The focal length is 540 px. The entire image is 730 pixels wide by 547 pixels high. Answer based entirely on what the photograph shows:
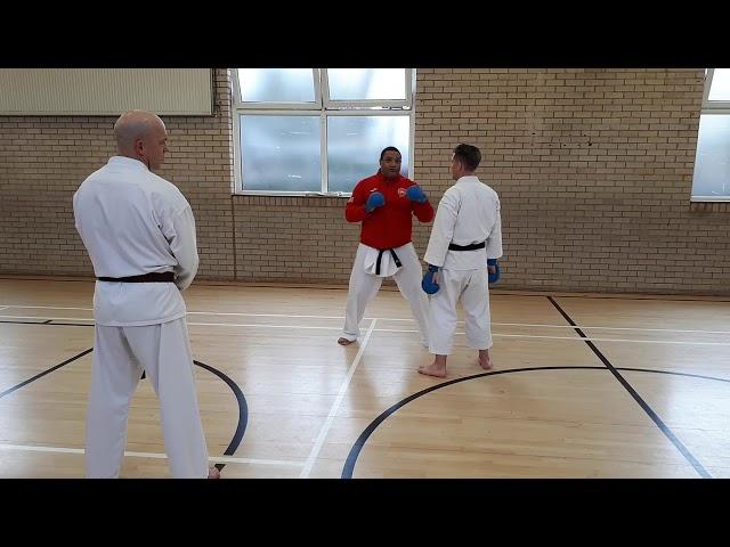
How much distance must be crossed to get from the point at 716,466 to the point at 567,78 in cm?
531

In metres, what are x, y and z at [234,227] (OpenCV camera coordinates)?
(-1.82, -0.64, 7.58)

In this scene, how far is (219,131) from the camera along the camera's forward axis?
7395mm

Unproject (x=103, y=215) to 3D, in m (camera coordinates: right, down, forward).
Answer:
(-0.98, -0.22, 2.03)

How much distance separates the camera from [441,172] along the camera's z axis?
7.07 metres

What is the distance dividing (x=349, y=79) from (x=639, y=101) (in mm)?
3664

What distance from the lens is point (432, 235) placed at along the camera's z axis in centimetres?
379

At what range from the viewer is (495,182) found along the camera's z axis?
698 centimetres

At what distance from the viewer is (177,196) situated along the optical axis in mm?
2096

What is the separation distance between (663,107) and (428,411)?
17.7ft

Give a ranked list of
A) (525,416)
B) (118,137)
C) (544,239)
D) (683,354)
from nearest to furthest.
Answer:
(118,137)
(525,416)
(683,354)
(544,239)

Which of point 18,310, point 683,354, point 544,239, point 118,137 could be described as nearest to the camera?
point 118,137

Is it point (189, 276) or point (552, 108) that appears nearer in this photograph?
point (189, 276)

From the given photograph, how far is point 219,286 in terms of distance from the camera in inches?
289

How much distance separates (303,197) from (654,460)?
5.57m

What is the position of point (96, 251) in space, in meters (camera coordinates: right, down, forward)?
(-1.03, -0.09, 2.09)

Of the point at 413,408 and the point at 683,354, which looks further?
the point at 683,354

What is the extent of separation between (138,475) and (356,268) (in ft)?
7.91

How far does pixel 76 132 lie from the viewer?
300 inches

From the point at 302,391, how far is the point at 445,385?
977mm

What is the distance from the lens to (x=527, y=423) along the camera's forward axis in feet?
10.4

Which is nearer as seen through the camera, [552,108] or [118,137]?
[118,137]

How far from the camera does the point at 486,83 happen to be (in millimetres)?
6805
